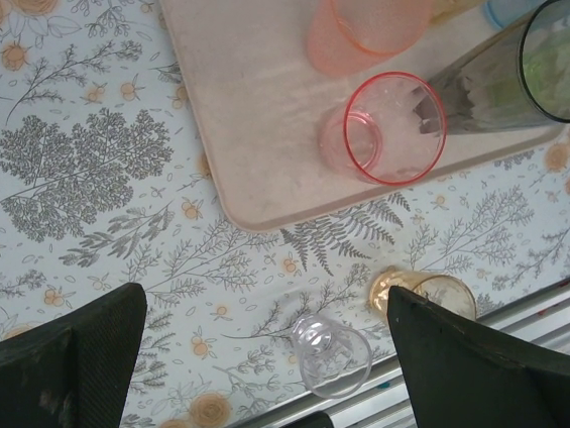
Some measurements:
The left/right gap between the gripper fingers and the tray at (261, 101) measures 0.004 metres to the left.
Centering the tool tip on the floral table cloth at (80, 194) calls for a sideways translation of 0.164 metres to the left.
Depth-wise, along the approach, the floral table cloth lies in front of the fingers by 0.173 metres.
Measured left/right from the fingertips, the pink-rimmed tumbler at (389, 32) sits 0.088 metres to the right.
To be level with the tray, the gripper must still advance 0.252 metres.
